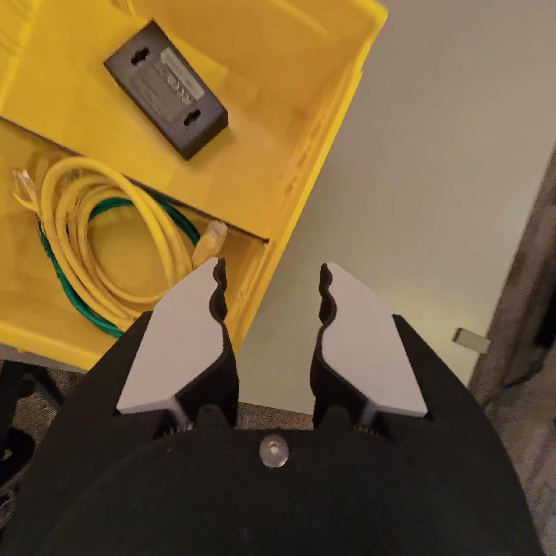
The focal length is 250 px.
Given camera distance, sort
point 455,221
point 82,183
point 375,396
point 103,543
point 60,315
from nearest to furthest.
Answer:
1. point 103,543
2. point 375,396
3. point 82,183
4. point 60,315
5. point 455,221

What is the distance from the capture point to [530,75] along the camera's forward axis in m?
0.274

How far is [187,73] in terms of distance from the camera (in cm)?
19.5

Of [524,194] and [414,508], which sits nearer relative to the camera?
[414,508]

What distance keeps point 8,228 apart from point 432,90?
1.332 feet

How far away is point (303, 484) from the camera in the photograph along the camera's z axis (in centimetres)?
4.4

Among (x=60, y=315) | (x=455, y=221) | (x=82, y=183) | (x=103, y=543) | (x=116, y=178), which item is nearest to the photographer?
(x=103, y=543)

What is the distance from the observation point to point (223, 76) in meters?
0.222

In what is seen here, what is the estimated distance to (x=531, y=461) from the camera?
1.290 m

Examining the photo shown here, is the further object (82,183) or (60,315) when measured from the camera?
(60,315)

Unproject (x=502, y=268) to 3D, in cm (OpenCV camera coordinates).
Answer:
(26.4, -1.0, 29.5)

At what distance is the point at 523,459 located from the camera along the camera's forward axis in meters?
1.282

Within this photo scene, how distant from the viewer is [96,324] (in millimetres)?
207

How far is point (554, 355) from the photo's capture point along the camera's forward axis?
123.4 cm

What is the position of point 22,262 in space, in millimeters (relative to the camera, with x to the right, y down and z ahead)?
(-220, -13, 206)

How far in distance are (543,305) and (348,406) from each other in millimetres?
1696

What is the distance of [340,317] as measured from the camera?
8.9 cm

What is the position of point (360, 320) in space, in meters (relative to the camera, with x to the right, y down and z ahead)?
(0.029, 0.015, 0.088)

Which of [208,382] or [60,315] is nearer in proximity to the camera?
[208,382]

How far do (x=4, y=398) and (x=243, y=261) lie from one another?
0.473 metres

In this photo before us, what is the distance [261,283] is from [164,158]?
0.162m

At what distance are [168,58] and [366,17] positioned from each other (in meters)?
0.145

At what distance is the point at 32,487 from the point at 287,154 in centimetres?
25.9
